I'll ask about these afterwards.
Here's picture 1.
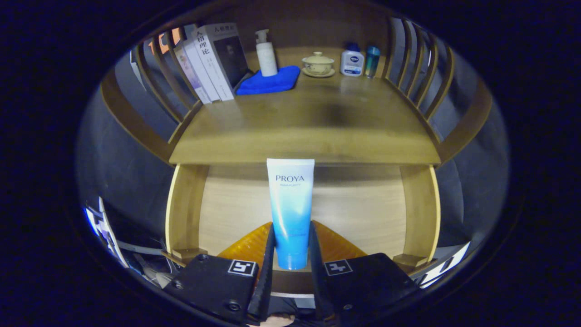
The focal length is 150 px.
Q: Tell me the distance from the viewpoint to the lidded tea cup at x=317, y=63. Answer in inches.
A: 10.4 in
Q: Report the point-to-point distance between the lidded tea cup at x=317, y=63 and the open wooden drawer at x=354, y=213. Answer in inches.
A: 15.7 in
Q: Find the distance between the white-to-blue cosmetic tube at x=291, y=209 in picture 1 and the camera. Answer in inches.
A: 4.4 in
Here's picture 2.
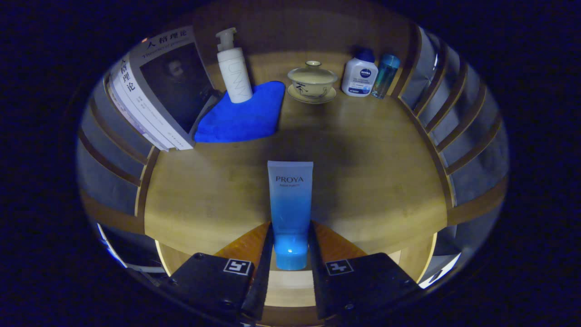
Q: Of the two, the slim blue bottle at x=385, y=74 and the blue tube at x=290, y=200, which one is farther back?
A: the slim blue bottle
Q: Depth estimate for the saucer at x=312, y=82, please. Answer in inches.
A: 7.3 in
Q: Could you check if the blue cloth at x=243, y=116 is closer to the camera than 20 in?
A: yes
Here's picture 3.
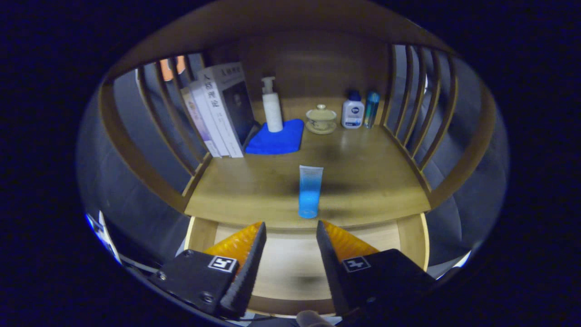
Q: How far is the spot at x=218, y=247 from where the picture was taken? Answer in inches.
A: 3.2 in
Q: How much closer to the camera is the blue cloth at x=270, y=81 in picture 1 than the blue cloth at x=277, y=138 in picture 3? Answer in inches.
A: 3.5 in
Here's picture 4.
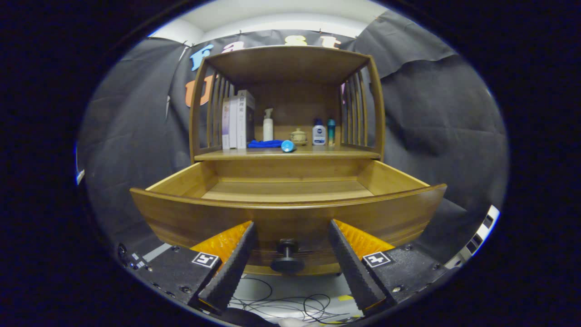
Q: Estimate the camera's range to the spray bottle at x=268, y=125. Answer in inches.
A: 24.7 in
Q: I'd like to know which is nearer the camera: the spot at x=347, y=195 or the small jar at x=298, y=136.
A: the spot at x=347, y=195
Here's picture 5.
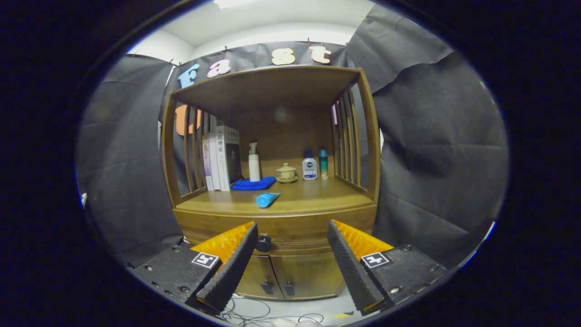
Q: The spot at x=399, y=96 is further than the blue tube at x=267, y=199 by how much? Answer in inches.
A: 9.3 in
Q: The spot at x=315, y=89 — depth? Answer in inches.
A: 16.3 in
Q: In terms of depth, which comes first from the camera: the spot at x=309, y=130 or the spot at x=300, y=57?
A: the spot at x=309, y=130
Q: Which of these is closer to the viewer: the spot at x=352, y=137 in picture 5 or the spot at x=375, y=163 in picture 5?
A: the spot at x=375, y=163 in picture 5
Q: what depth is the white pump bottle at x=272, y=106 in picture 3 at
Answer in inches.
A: 14.2 in
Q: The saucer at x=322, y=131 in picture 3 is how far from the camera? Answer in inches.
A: 15.2 in
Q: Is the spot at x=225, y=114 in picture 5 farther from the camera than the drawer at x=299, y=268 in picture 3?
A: yes
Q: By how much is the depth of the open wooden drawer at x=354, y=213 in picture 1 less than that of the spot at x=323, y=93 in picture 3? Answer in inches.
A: 3.9 in
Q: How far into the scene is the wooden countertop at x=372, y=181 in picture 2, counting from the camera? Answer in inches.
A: 6.6 in
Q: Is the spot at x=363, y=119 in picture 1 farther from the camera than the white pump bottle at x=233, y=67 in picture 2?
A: yes
